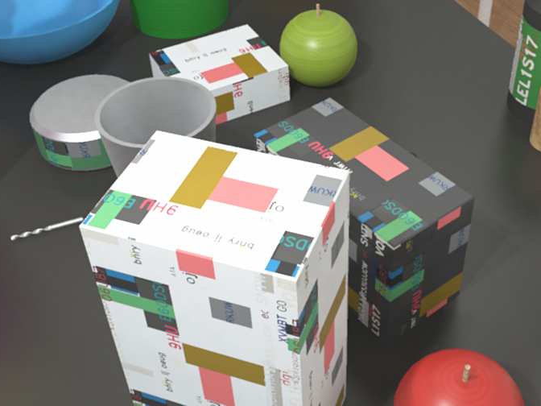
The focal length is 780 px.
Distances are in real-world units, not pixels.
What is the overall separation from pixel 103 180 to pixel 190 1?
21.3cm

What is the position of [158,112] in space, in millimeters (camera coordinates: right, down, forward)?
(-74, -60, 521)

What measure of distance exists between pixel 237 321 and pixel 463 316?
207mm

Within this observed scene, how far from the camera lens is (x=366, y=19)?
736mm

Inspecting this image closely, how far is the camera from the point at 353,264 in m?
0.446

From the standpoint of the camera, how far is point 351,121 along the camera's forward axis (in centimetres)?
48.2

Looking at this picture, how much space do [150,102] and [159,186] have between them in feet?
0.678

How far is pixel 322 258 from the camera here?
0.310 m

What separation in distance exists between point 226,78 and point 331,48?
86 mm

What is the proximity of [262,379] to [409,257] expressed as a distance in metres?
0.124

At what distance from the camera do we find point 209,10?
72.2 cm

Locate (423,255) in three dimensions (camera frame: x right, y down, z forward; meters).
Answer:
(0.084, 0.029, 0.425)

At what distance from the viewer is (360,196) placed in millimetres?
430

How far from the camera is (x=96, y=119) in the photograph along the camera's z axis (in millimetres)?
478

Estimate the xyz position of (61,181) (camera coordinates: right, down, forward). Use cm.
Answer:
(-15.4, -1.6, 58.4)

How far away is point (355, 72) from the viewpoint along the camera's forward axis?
0.671 m

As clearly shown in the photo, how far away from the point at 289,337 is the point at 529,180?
0.318 meters

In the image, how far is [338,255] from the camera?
33.7 centimetres
